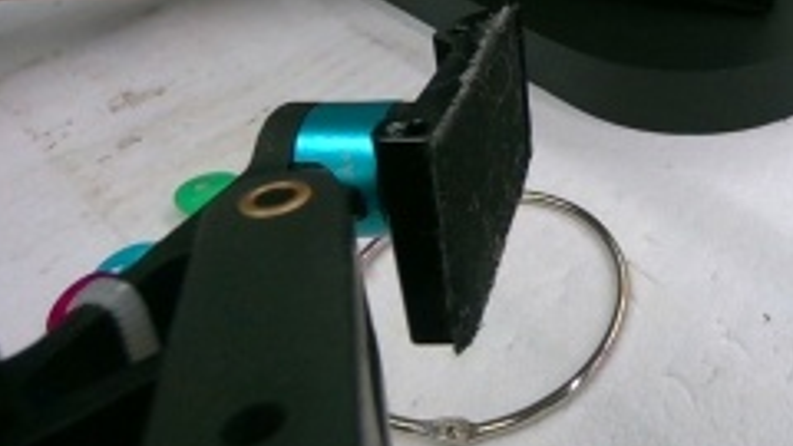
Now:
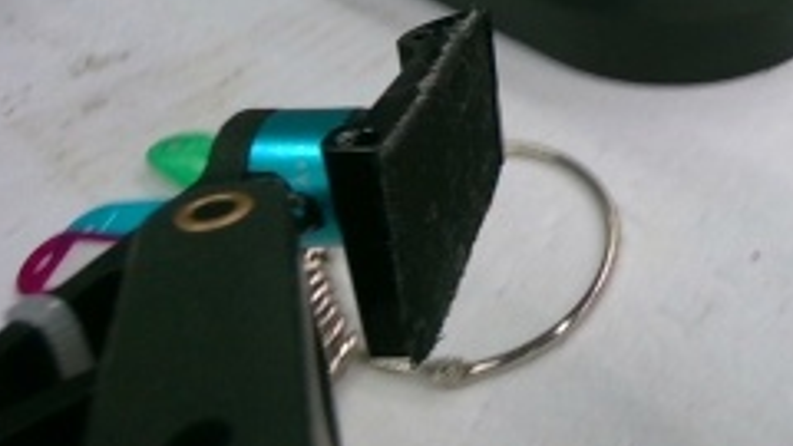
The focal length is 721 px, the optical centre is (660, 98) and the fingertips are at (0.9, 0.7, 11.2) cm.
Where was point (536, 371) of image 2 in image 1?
[542, 434]
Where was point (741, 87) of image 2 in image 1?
[759, 137]
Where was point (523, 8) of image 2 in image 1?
[543, 49]
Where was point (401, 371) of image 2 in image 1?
[409, 429]
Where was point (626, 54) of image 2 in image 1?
[642, 99]
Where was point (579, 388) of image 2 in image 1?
out of view
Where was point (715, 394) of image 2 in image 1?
out of view
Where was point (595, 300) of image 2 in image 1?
[604, 359]
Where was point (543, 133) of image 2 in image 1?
[560, 180]
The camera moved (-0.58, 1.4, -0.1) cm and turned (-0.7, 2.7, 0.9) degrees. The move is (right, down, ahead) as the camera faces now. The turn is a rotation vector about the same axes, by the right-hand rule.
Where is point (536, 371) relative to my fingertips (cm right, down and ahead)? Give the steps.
Same point in image 1: (542, 434)
Lens distortion: small
Corrected for the turn = (542, 434) rotated by (0.7, -2.7, -0.9) degrees = (513, 428)
Parallax in y = 428 − 371 = 57 px
Pixels from centre = 428 − 98 = 330 px
Depth = (focal length × move down − pixels from centre × move ahead) / parallax = (721 × 1.4 − 330 × (-0.1)) / 57 = (1009.4 − (-33)) / 57 = 1042.4 / 57 = 18.3 cm
Right of the camera = (x − centre x) × depth / focal length = (536 − 660) × 18.3 / 721 = -3.1 cm
Down from the camera = (y − centre y) × depth / focal length = (371 − 98) × 18.3 / 721 = 6.9 cm
Offset = (right, down, depth) − fingertips = (-3.1, 6.9, 18.3) − (0.9, 0.7, 11.2) = (-4.0, 6.2, 7.1) cm
Would the fingertips close on that exact spot? no
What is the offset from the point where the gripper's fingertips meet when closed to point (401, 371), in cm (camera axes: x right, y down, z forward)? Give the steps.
Same point in image 1: (409, 429)
Lens distortion: small
Corrected for the turn = (409, 429) rotated by (0.7, -2.7, -0.9) degrees = (377, 428)
Parallax in y = 428 − 371 = 57 px
Pixels from centre = 428 − 98 = 330 px
Depth = (focal length × move down − pixels from centre × move ahead) / parallax = (721 × 1.4 − 330 × (-0.1)) / 57 = (1009.4 − (-33)) / 57 = 1042.4 / 57 = 18.3 cm
Right of the camera = (x − centre x) × depth / focal length = (401 − 660) × 18.3 / 721 = -6.6 cm
Down from the camera = (y − centre y) × depth / focal length = (371 − 98) × 18.3 / 721 = 6.9 cm
Offset = (right, down, depth) − fingertips = (-6.6, 6.9, 18.3) − (0.9, 0.7, 11.2) = (-7.5, 6.2, 7.1) cm
Would the fingertips close on that exact spot? no
